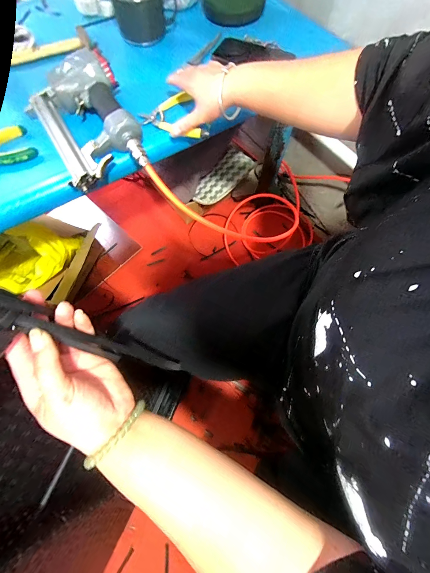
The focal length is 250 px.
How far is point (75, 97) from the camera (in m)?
0.390
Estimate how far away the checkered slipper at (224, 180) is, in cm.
87.1
